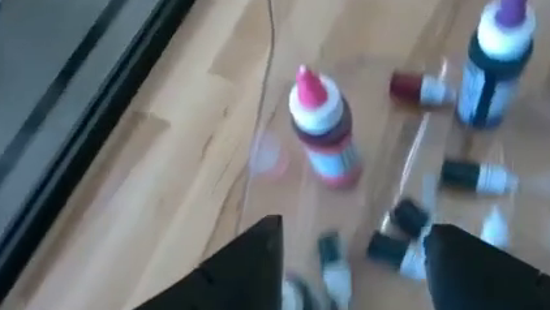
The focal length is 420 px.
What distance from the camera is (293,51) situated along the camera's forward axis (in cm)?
38.2

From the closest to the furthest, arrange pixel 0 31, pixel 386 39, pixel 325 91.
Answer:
pixel 325 91 → pixel 386 39 → pixel 0 31

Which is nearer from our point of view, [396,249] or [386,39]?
[396,249]

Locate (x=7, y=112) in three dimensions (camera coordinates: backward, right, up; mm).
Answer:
(-1589, -938, 148)

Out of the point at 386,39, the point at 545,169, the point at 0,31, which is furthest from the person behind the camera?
the point at 0,31

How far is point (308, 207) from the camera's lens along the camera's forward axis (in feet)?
1.023

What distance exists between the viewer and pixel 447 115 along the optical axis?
0.319 metres

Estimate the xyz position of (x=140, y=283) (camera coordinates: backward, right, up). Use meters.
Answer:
(-0.317, -0.097, -0.094)

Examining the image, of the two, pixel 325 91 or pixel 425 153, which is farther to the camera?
pixel 425 153

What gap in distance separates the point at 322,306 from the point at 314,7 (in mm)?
272

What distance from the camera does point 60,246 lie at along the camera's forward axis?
34.7cm

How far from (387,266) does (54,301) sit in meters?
0.246

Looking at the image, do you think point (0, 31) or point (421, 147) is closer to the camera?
point (421, 147)

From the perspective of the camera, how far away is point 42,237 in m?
0.353

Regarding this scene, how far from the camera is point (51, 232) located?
35.4cm

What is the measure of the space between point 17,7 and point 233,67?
1.827m

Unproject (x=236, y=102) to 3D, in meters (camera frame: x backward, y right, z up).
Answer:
(-0.371, -0.032, 0.045)

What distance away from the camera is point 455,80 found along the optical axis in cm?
33.1

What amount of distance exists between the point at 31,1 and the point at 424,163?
1965mm

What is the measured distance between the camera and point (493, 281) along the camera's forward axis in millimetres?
69

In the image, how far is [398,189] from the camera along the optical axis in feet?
0.990

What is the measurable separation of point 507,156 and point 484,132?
25mm

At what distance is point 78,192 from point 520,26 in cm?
34.3
